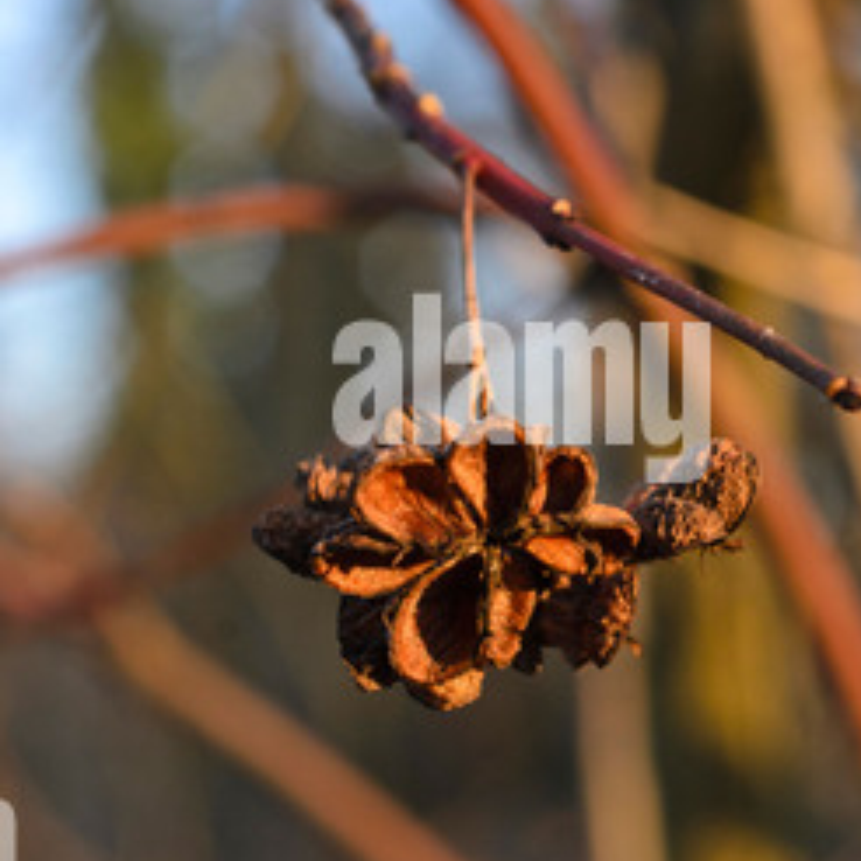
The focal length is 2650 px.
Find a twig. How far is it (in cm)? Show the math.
Pixel: (474, 306)
Edges: (467, 169), (481, 418)
Apparent size = √((481 − 467)² + (418 − 169)²) = 249 px
Actual size ≈ 1.9 cm
Distance = focal length × actual size ÷ apparent size = 2650 × 1.9 ÷ 249 = 20.2 cm
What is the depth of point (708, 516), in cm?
19.8
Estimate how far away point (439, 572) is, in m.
0.198
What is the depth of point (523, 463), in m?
0.195
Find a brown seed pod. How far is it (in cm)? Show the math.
Pixel: (484, 551)
Edges: (271, 554), (736, 526)
Apparent size = √((736 − 271)² + (554 − 526)²) = 466 px
Actual size ≈ 3.5 cm
Distance = focal length × actual size ÷ apparent size = 2650 × 3.5 ÷ 466 = 19.9 cm
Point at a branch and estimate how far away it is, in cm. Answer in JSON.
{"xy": [495, 169], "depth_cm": 19.8}
